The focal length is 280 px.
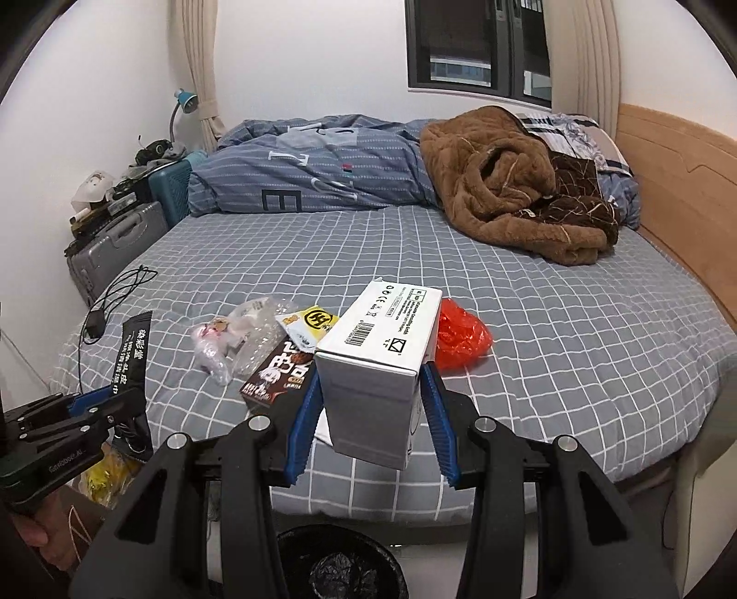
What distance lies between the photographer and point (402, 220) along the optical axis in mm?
859

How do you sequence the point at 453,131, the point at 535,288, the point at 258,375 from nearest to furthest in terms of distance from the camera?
the point at 258,375 → the point at 535,288 → the point at 453,131

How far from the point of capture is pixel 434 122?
3.324ft

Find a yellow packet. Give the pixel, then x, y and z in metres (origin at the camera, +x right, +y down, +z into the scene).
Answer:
(309, 323), at (-0.095, 0.033, 0.405)

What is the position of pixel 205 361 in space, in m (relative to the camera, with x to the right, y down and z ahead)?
(-0.248, 0.090, 0.357)

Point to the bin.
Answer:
[339,565]

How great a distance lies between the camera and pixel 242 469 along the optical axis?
0.054m

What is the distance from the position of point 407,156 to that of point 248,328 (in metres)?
0.767

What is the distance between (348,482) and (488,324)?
33.7 centimetres

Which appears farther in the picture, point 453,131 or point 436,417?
point 453,131

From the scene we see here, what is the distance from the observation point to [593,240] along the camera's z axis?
0.584 metres

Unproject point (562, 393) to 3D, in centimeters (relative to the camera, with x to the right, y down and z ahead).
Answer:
(27.4, 13.6, 33.5)

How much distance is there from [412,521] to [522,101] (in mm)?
1619

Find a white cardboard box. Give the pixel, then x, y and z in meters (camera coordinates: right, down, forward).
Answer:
(383, 350), at (0.003, 0.019, 0.105)

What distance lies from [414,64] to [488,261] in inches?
41.44

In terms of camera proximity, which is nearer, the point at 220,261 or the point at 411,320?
the point at 411,320

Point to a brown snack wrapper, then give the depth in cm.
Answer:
[277,373], 33.2 cm

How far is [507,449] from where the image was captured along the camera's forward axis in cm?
6.2

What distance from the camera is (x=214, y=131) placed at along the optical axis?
106.9 cm

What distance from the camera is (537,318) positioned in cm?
46.9

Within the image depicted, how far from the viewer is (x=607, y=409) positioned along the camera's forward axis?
0.960ft
